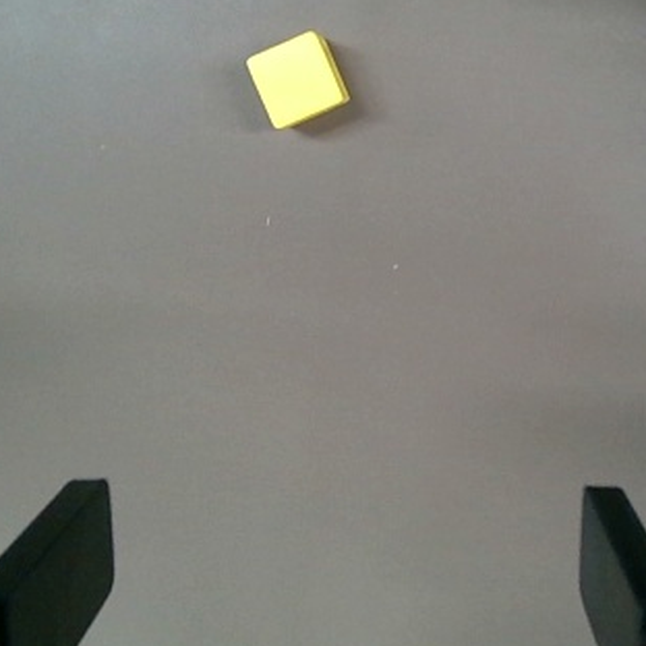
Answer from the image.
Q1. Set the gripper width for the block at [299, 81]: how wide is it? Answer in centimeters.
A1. 5.2

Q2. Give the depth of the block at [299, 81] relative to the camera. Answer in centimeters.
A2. 51.6

